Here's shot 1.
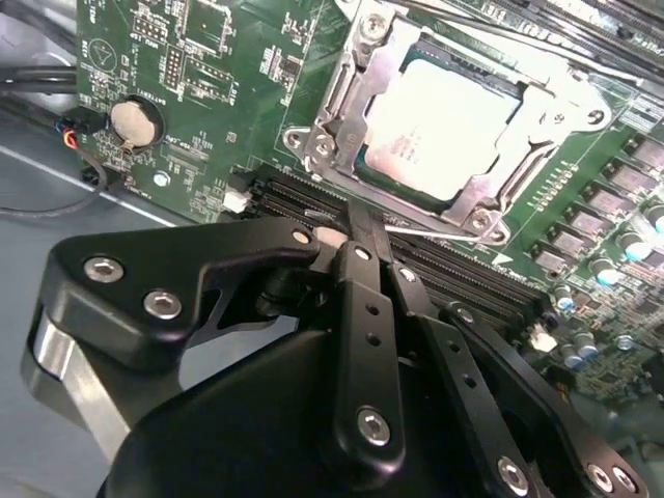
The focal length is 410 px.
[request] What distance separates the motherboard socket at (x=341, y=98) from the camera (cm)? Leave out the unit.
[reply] 15.1
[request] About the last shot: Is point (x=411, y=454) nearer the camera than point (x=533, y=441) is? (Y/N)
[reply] Y
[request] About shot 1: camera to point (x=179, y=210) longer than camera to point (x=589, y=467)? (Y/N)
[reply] Y
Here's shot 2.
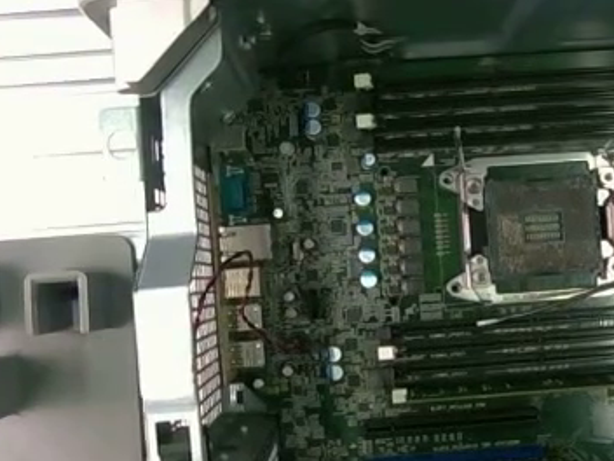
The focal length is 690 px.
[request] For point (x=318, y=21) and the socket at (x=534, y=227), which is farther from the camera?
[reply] socket at (x=534, y=227)
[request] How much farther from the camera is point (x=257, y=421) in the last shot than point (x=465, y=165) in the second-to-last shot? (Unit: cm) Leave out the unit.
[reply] 18.1
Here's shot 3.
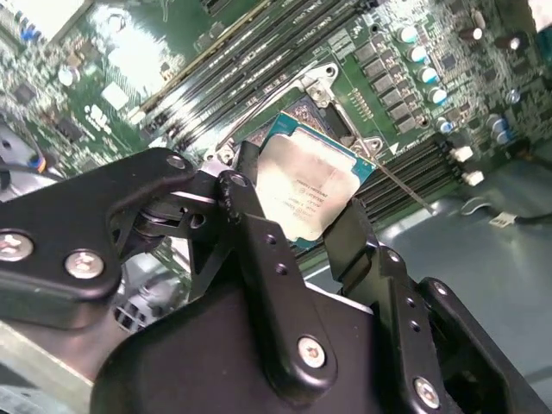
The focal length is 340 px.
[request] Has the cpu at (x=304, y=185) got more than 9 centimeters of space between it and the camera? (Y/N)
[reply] Y
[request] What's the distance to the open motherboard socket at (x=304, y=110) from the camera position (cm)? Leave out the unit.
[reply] 21.4
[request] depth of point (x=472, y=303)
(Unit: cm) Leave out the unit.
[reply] 18.2
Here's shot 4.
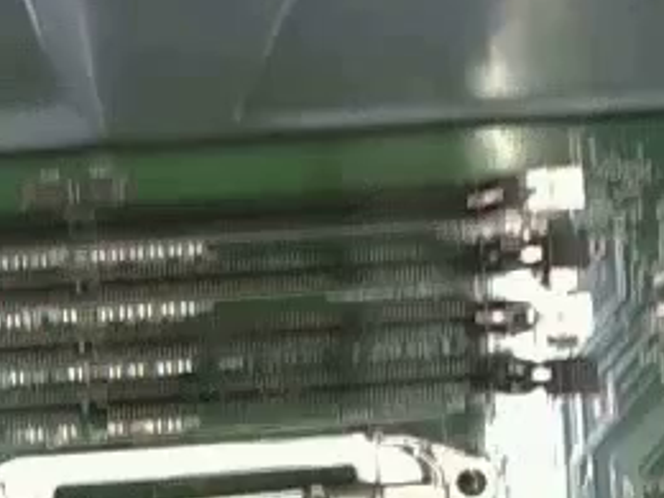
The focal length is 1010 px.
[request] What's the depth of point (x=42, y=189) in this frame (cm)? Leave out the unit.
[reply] 17.4
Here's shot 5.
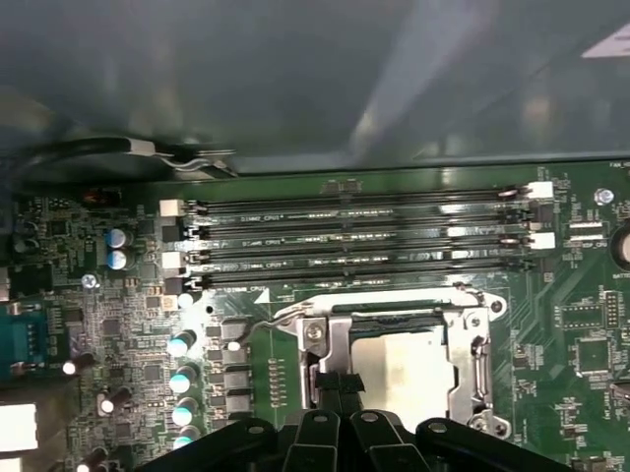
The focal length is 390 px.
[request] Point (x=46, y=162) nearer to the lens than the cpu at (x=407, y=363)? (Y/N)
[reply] Y
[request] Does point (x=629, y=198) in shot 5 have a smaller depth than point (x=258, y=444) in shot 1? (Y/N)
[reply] N
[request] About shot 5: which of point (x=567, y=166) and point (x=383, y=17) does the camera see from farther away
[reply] point (x=567, y=166)
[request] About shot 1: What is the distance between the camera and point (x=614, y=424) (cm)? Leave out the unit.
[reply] 21.6
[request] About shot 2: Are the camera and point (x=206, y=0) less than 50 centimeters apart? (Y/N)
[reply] Y
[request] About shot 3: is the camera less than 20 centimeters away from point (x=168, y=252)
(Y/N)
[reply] N
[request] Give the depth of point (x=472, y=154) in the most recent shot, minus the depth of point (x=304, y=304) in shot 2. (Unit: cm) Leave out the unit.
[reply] -19.2
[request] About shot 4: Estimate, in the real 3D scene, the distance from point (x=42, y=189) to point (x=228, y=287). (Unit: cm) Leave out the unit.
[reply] 3.7
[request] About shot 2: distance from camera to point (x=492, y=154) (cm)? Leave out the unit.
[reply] 35.5
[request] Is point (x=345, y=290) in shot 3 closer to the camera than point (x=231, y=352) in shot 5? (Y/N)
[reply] Y
